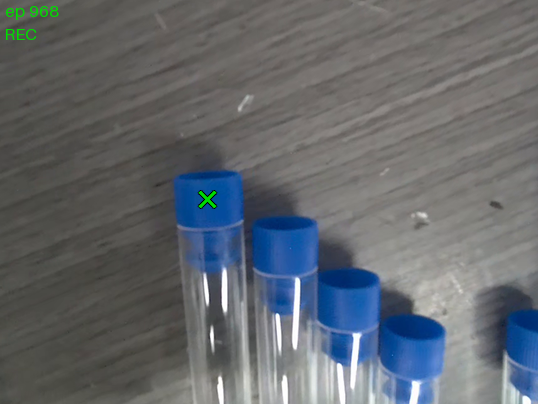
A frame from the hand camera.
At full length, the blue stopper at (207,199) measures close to 2 cm.
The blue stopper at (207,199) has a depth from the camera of 9 cm.
